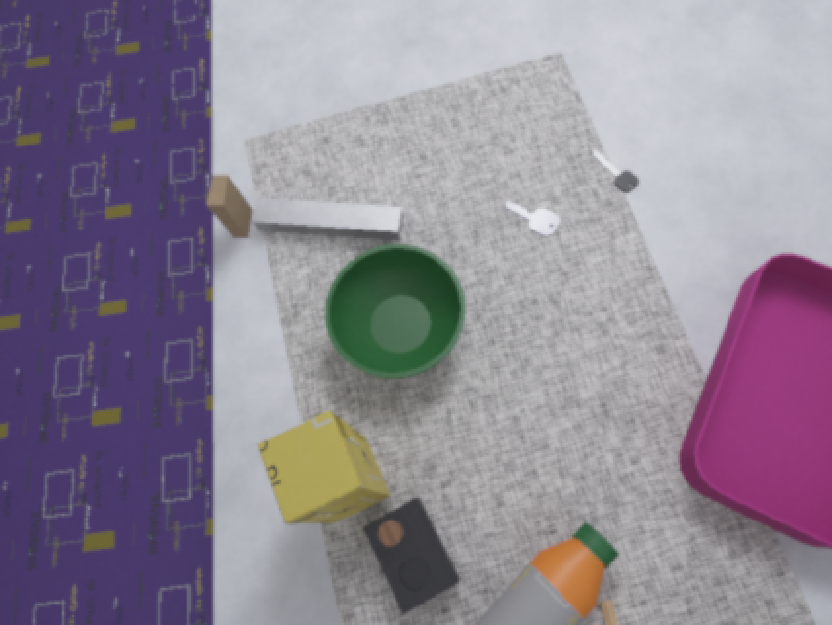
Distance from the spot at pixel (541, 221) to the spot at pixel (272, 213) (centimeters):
23.5
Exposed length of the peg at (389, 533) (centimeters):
1.5
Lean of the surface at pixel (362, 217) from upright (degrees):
89
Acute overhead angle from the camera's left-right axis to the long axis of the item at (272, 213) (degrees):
7
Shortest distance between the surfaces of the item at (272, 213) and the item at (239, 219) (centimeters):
0.8
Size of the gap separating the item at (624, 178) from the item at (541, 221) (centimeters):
6.1
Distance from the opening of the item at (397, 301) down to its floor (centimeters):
3.9
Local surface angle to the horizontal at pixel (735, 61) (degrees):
0
